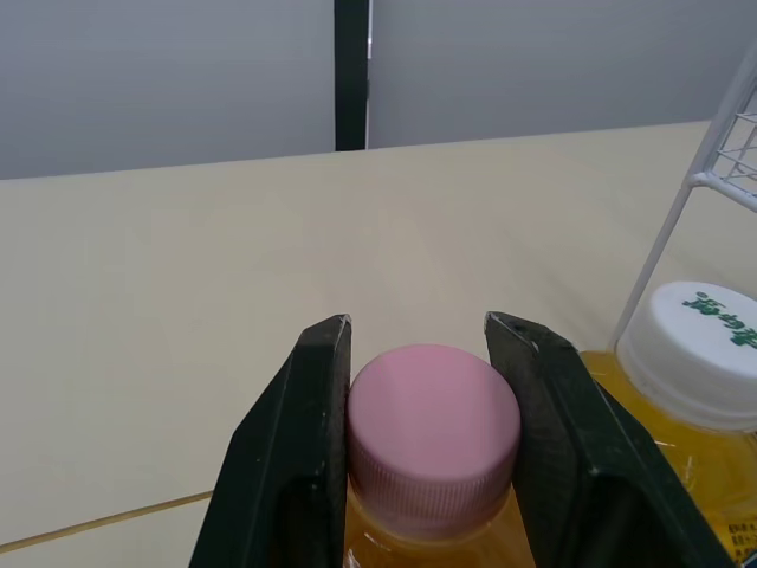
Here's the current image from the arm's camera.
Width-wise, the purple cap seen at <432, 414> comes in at 27 millimeters.
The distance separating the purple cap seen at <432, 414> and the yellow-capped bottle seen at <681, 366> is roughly 45 millimeters.
